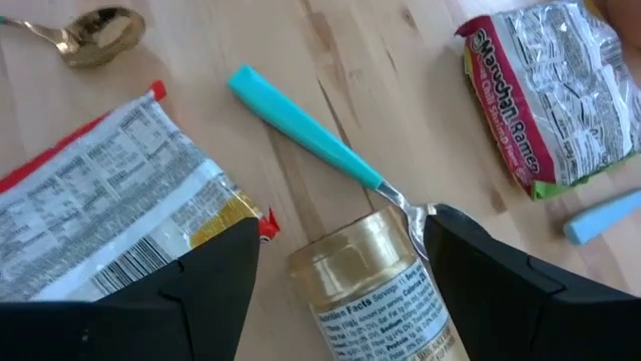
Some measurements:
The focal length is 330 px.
(1) Does the jar at (376, 291) appear on the left or right relative to the tool tip?
Solution: right
(2) wrist camera vertical offset from the gripper's centerline to the jar at (376, 291)
[cm]
Solution: down 3.5
(3) Checking: how far is the jar at (376, 291) from my camera right now in cm? Digits only.
Solution: 13.4
